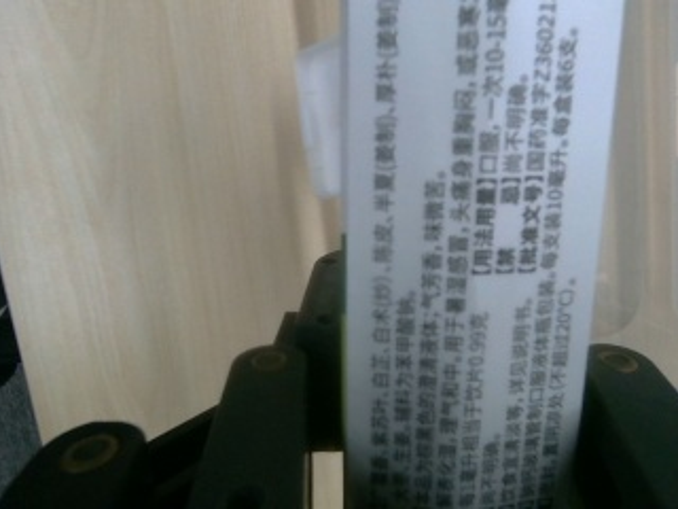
**Question:** What depth does the camera see point (403, 384) at, in centimeters? No need to be exact. Spell it out.
**Answer:** Six centimetres

**Question:** So is point (26, 308) further from the camera than 50 centimetres, would you say? (Y/N)
**Answer:** N

**Question:** what is distance of point (490, 348) to the camera
(in centimeters) No need to be exact. Spell it out.
**Answer:** Six centimetres

**Question:** Report the depth value at point (619, 406). (in centimeters) No need to be exact. Spell it out.
**Answer:** Six centimetres

